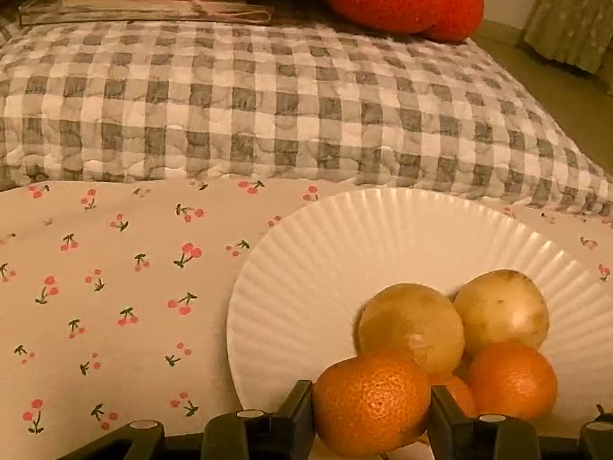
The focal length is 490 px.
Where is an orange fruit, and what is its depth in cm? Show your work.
Position in the image: (369, 400)
Edge pixels: (363, 355), (381, 453)
Size in the image = √((381 - 363)² + (453 - 355)²) = 100 px
Real size ≈ 2.8 cm
Depth = focal length · real size / size in the image = 490 · 2.8 / 100 = 13.7 cm
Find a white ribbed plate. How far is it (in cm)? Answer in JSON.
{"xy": [303, 287], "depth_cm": 23.6}
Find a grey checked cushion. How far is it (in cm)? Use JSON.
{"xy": [97, 99], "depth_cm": 27.9}
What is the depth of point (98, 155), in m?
0.289
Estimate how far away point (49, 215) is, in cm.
26.9
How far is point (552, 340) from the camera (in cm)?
26.4
